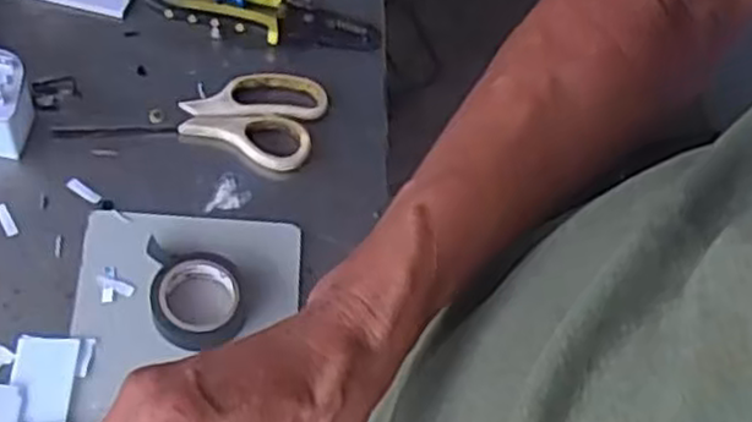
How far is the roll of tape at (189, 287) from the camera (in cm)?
54.7
